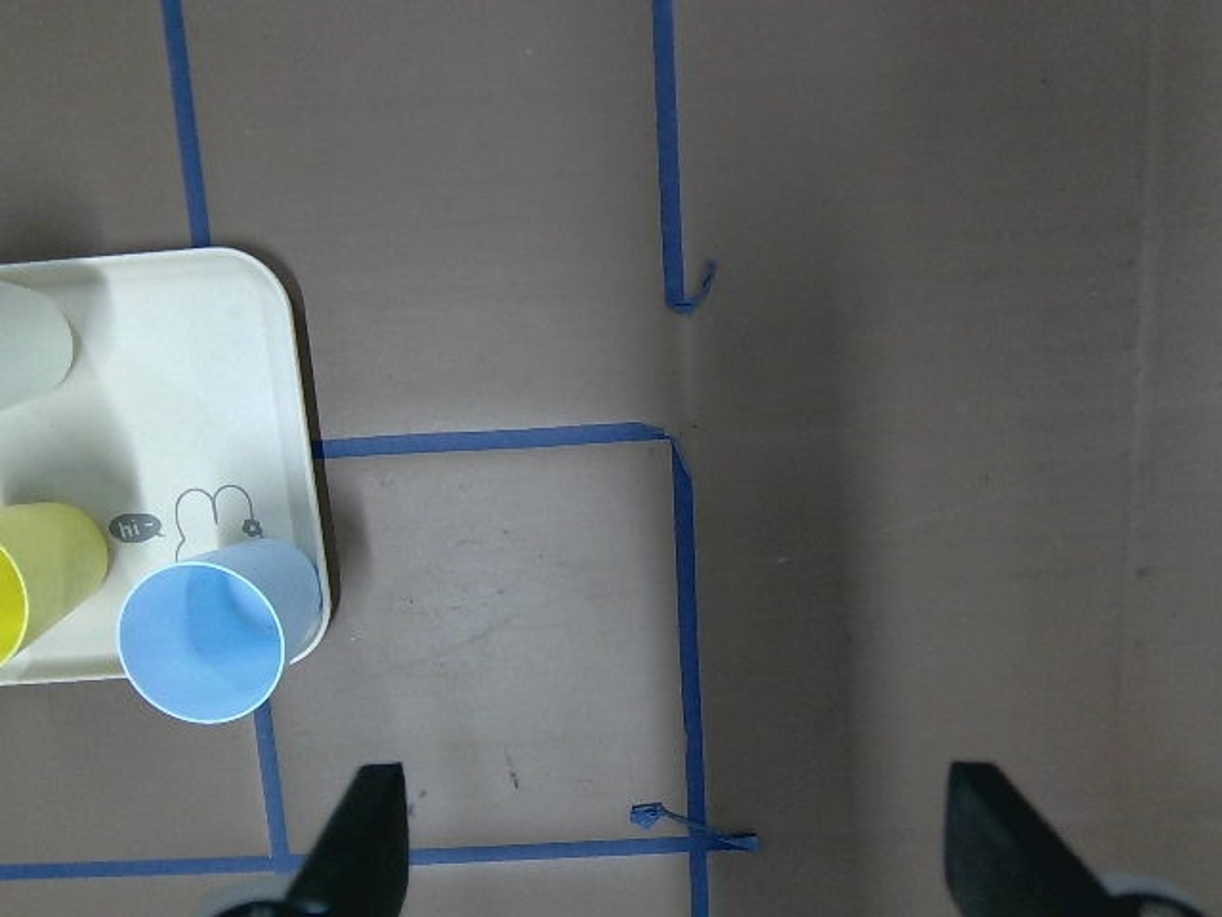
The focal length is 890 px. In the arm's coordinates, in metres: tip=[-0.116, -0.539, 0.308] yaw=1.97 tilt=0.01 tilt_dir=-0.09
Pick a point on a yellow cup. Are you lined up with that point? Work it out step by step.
Yellow cup: pixel (52, 549)
Spot straight below the gripper: (645, 499)
Error right in the image: about -0.288 m
Error up in the image: about -0.009 m
Image right, in the arm's axes = (cos(yaw), sin(yaw)) = (cos(1.97), sin(1.97)) = (-0.389, 0.921)
Image up, in the arm's axes = (-sin(yaw), cos(yaw)) = (-0.921, -0.389)
Move = error right * image right + error up * image up = -0.288 * (-0.389, 0.921) + (-0.009) * (-0.921, -0.389) = (0.120, -0.262) m
Target = tip + move = (-0.116, -0.539) + (0.120, -0.262) = (0.004, -0.801) m
Length of the move = sqrt(0.120^2 + (-0.262)^2) = 0.288 m
Lined up (within 0.02 m)? 0.288 >= 0.02, so no
